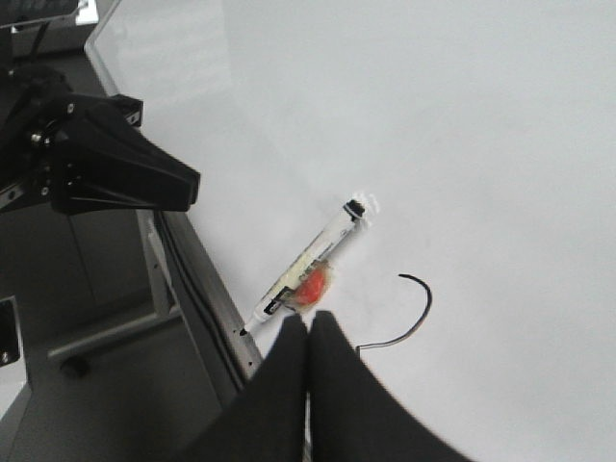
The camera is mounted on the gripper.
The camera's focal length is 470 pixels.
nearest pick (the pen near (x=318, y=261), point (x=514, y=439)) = point (x=514, y=439)
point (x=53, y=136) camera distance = 23.8 cm
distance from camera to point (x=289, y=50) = 45.1 cm
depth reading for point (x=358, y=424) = 6.8 cm
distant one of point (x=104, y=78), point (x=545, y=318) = point (x=104, y=78)
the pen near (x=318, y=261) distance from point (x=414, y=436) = 27.1 cm
